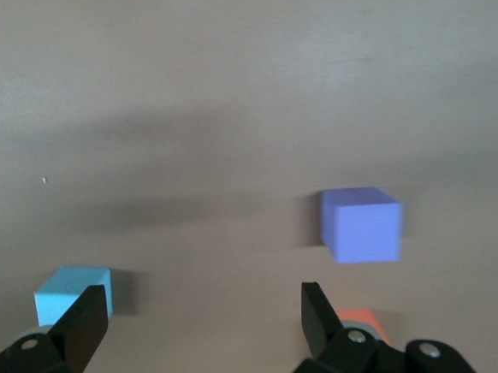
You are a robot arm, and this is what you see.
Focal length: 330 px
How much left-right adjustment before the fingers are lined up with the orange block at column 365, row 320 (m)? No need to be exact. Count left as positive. -0.18
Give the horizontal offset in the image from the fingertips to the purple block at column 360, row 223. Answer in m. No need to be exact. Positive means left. -0.14
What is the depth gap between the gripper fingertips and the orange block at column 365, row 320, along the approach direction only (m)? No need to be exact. 0.21
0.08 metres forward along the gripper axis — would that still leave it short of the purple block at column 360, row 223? Yes
